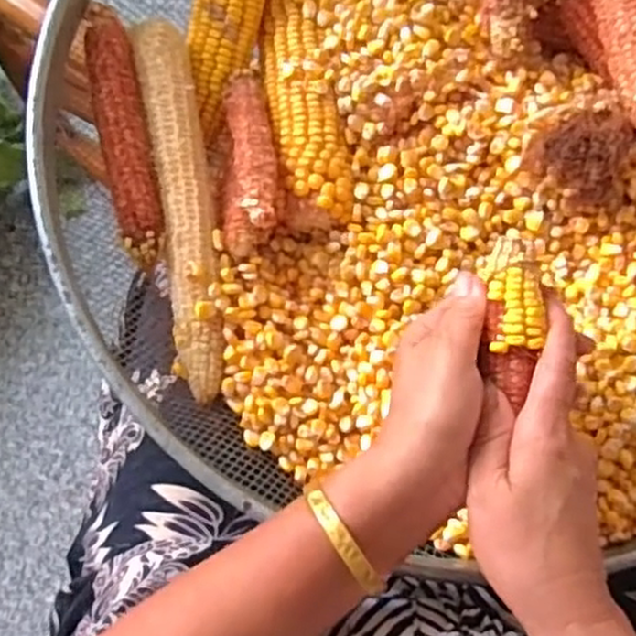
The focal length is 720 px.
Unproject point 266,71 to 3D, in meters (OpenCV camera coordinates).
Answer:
(-0.033, -0.160, 0.472)

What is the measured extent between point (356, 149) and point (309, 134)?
0.033 meters

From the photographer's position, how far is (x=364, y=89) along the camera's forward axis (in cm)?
45.9

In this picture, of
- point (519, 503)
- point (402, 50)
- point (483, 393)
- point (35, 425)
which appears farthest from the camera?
point (35, 425)

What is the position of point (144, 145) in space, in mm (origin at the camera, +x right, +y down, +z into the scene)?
(-104, -103, 431)

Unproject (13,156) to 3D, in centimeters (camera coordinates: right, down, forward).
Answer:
(-36.6, -19.3, 85.9)

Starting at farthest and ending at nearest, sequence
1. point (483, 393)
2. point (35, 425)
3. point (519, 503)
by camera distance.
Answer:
point (35, 425) > point (483, 393) > point (519, 503)

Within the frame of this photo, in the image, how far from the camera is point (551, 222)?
457mm

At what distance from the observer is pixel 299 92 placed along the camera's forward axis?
45.6cm

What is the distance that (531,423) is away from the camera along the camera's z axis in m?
0.323

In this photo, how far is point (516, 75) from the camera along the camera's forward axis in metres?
0.461

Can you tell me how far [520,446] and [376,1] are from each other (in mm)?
307

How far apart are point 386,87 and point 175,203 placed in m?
0.153

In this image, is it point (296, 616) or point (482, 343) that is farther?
point (482, 343)

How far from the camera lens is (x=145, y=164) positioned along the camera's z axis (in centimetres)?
42.9

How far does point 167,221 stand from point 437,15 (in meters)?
0.219

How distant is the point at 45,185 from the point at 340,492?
0.230m

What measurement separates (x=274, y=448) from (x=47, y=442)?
0.482 m

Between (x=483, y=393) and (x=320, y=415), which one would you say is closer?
(x=483, y=393)

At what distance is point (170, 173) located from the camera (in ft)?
1.417

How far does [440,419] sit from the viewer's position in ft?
1.043

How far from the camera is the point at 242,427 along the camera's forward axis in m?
0.415
